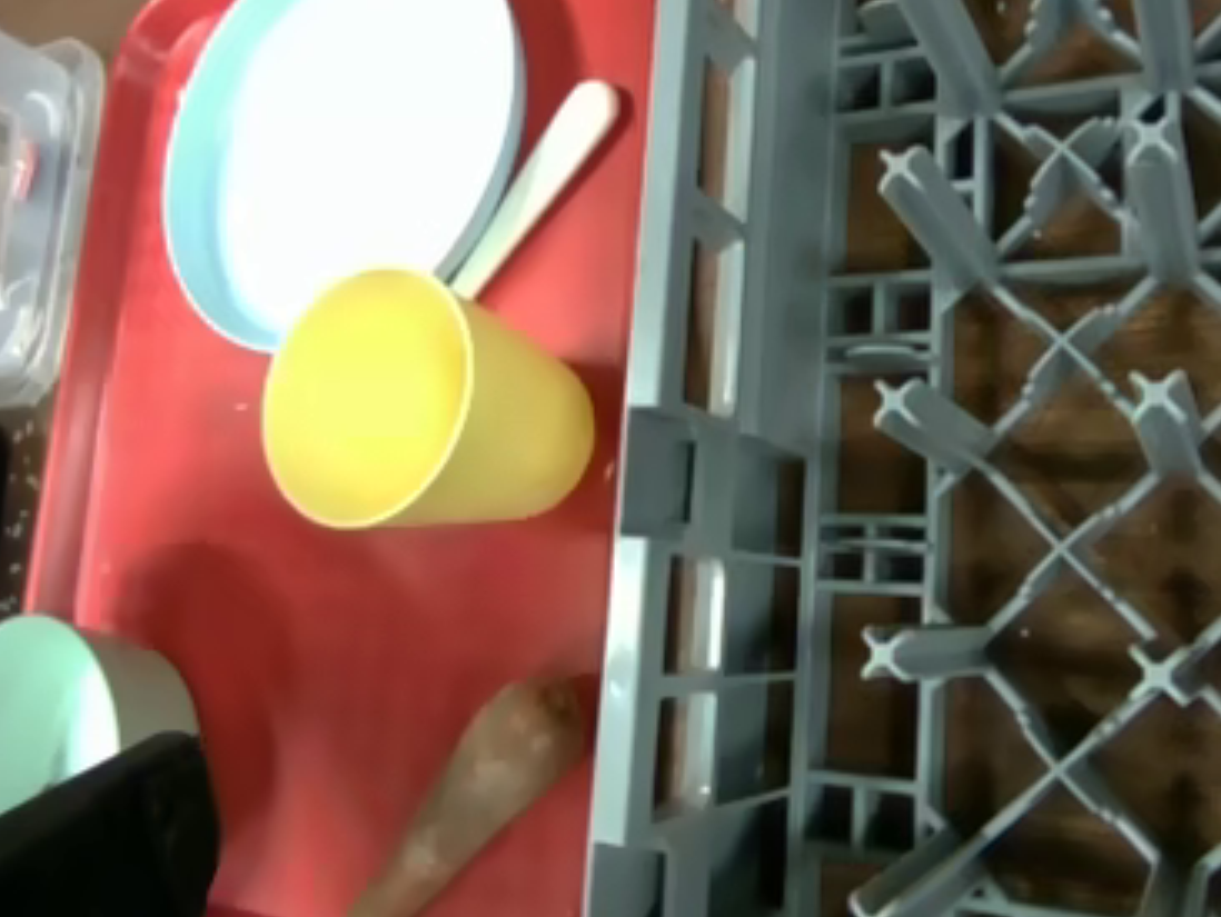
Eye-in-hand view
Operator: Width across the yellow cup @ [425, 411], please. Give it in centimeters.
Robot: 9 centimeters
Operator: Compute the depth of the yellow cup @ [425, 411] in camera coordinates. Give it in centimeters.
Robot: 35 centimeters
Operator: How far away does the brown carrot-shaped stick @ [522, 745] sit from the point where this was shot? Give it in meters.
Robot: 0.32 meters
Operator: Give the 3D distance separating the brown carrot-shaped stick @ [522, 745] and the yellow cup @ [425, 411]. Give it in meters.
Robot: 0.11 meters
